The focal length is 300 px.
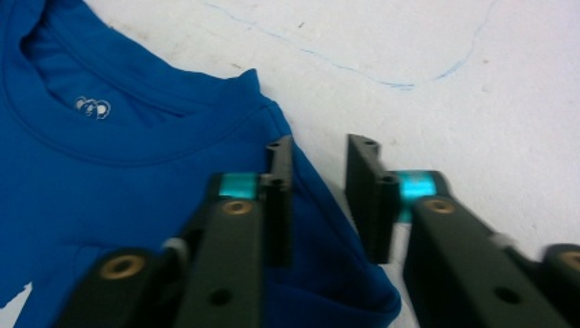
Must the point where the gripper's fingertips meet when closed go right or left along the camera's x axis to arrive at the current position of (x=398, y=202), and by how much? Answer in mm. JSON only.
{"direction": "right", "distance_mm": 19}

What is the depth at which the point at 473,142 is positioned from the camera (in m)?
0.12

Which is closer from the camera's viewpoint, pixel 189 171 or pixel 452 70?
pixel 189 171

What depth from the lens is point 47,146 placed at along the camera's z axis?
122 millimetres

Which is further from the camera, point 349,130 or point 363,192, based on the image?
point 349,130

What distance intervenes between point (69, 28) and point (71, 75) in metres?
0.03

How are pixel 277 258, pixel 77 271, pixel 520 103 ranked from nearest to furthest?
1. pixel 277 258
2. pixel 77 271
3. pixel 520 103

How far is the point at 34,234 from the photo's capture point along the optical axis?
0.354 feet

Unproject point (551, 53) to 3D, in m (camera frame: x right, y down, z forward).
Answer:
(0.118, -0.049, 0.133)

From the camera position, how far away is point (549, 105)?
0.399 feet

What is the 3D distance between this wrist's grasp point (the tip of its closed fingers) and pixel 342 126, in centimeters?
2.8

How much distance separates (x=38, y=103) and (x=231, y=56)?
0.289ft

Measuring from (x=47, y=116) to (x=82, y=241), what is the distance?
0.06 m

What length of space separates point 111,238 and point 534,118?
170mm

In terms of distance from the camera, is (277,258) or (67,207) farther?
(67,207)

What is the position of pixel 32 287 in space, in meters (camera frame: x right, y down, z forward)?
(-0.088, 0.042, 0.101)

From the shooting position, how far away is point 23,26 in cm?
14.7

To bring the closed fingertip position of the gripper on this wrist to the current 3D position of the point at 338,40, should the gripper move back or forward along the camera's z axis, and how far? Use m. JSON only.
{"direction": "forward", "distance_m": 0.030}

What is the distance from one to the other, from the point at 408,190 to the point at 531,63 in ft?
0.35

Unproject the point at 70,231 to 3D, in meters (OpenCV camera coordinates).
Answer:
(-0.080, 0.025, 0.107)

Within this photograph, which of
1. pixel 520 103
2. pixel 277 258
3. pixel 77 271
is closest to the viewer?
pixel 277 258

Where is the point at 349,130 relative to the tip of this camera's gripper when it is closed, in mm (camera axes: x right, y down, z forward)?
(16, -20, 10)

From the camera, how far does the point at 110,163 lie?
4.59 inches

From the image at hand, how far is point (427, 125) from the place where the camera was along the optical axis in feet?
0.40

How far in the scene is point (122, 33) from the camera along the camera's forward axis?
0.501 ft

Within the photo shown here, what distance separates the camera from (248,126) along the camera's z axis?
10.6 centimetres

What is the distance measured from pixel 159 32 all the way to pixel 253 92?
0.08 metres
